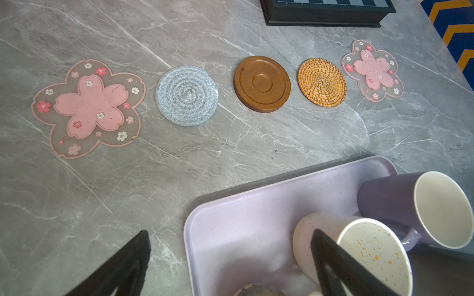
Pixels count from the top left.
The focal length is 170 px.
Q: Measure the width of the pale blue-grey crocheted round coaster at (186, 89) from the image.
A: Probably around 10.2 centimeters.
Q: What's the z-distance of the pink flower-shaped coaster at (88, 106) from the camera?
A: The pink flower-shaped coaster at (88, 106) sits about 25.6 centimeters away.
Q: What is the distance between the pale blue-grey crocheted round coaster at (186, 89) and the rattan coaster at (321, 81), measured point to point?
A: The distance is about 27.0 centimeters.
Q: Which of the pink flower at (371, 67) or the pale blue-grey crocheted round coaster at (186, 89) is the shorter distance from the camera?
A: The nearer one is the pale blue-grey crocheted round coaster.
